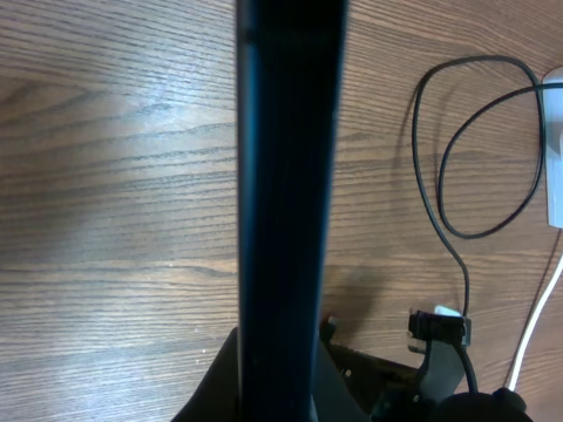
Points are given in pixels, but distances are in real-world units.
Operator: What distance separates the point at (199, 337) from the point at (520, 35)?
Robot: 0.459 metres
Operator: need distance the point at (294, 314) to the point at (19, 233)
Robot: 0.261 metres
Operator: Report the depth value at the point at (199, 337).
Robot: 0.325 metres
Operator: Could you check which is nearer to the camera, the point at (109, 20) or the point at (557, 300)?
Robot: The point at (109, 20)
Operator: depth from camera for the point at (164, 201)
Robot: 0.285 metres
Operator: If I'm looking through this camera, how far away is the point at (294, 314)?
Robot: 0.052 metres
Operator: Range to the point at (19, 233)?
Robot: 0.243 metres
